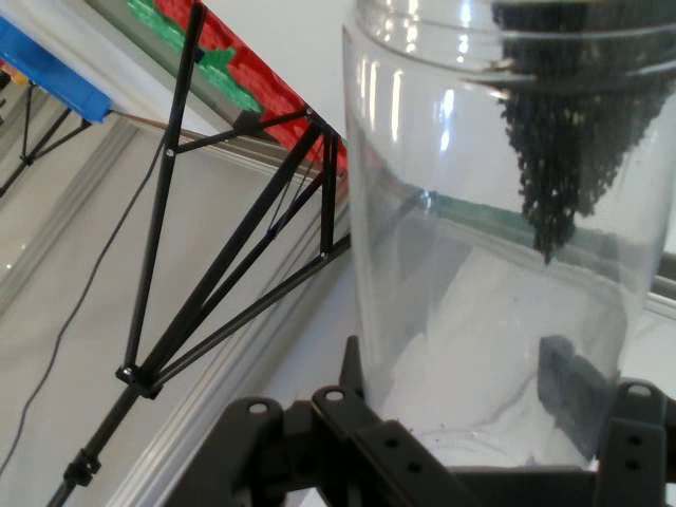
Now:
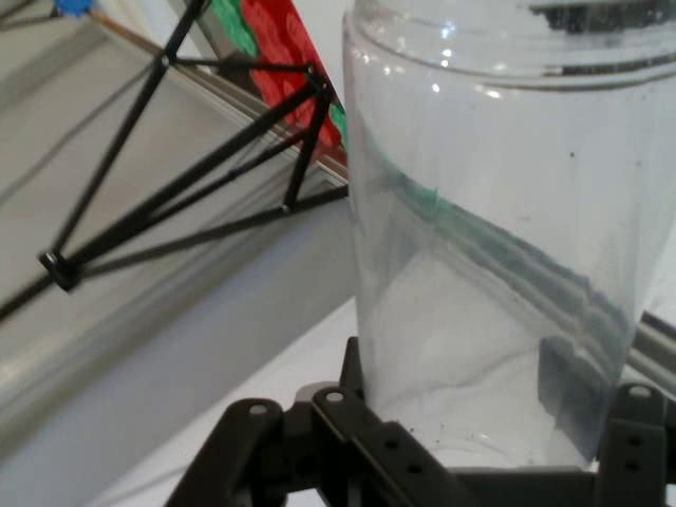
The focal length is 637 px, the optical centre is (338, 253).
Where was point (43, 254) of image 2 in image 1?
[120, 370]
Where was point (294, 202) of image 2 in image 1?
[330, 247]
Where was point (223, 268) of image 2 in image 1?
[294, 322]
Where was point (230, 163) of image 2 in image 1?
[267, 221]
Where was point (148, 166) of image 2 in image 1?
[203, 240]
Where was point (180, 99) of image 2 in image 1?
[214, 167]
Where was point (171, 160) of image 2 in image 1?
[222, 227]
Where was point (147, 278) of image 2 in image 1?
[227, 354]
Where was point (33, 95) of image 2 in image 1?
[89, 204]
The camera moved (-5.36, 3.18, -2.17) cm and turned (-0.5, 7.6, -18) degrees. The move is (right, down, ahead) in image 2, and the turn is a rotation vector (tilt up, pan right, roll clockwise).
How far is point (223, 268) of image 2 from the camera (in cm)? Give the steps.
Match in image 1: (294, 322)
Lens distortion: small
Corrected for the turn = (294, 322) rotated by (0.5, -7.6, 18) degrees = (190, 287)
Disparity in x = 190 - 223 = -33 px
Pixels from centre = 190 - 338 = -148 px
Depth = (focal length * move right - pixels from centre * move ahead) / disparity = (637 * (-5.36) - (-148) * (-2.17)) / (-33) = (-3414.32 - 321.16) / (-33) = -3735.48 / (-33) = 113.2 cm
